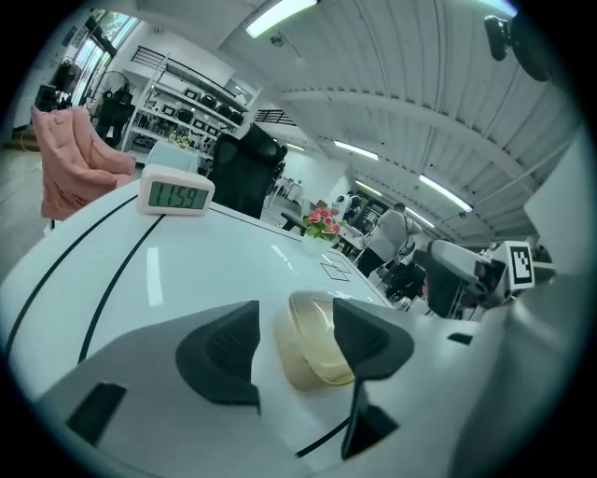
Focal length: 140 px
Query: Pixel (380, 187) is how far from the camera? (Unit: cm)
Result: 420.0 centimetres
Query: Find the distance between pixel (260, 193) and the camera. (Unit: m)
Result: 0.941 metres
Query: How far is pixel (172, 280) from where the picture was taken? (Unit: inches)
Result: 5.0 inches
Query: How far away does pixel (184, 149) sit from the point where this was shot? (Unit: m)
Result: 1.485 metres
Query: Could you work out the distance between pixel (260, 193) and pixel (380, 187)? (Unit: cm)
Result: 465.8 centimetres
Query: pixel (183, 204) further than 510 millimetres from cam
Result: No
